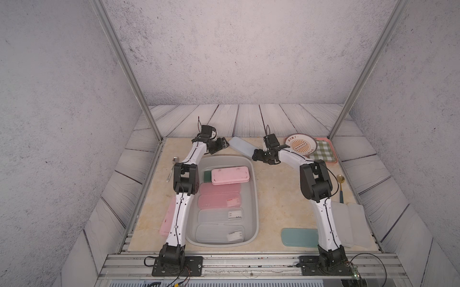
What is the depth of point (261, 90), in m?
1.011
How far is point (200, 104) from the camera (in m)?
1.081
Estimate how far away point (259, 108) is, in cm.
110.8
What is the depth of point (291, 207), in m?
0.916
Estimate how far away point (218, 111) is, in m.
1.116
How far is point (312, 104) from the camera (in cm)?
108.4
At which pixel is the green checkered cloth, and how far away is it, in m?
(324, 151), 1.143 m
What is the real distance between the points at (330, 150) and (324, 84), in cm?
40.9
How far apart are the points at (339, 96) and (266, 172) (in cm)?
60.4
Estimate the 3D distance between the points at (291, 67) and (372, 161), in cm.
62.5
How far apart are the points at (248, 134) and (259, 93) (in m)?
0.316
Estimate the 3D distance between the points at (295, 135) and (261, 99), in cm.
35.8
